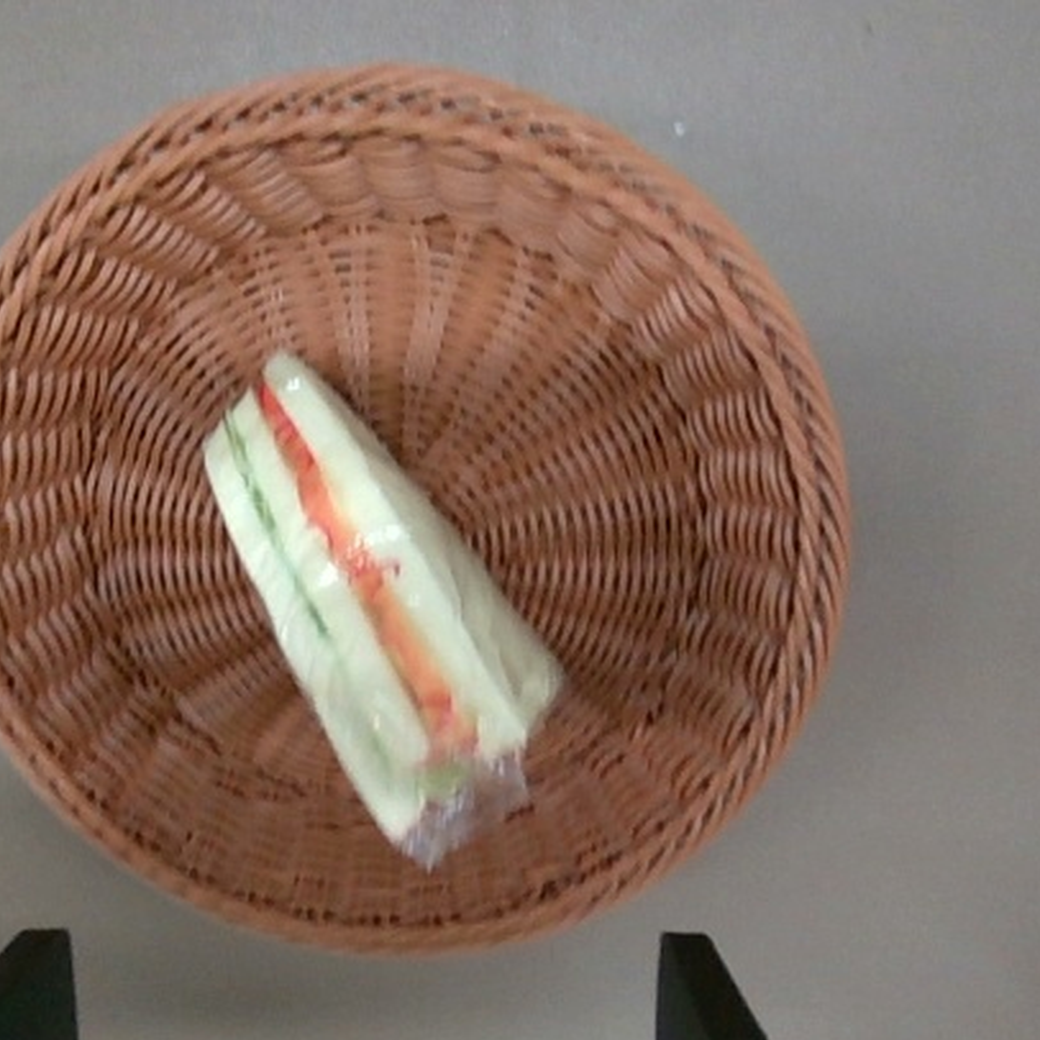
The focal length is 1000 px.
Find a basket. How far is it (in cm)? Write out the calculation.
Position in the image: (698, 334)
Opposite edges: (163, 884), (613, 135)
Size in the image = √((613 - 163)² + (884 - 135)²) = 874 px
Real size ≈ 28.6 cm
Distance from the camera = focal length · real size / size in the image = 1000 · 28.6 / 874 = 32.7 cm
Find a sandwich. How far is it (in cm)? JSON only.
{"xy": [377, 603], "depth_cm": 27.2}
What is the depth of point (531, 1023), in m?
0.453
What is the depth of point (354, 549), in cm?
28.0
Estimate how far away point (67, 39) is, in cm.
30.7
